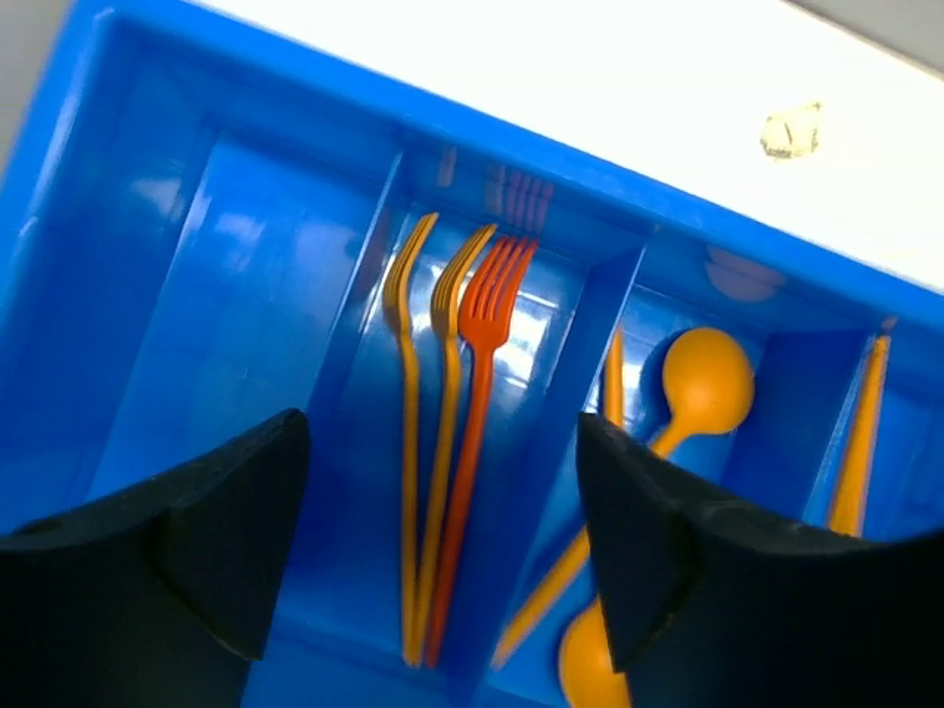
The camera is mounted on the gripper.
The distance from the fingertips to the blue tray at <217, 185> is 15.0cm.
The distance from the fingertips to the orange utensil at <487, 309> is 8.2cm.
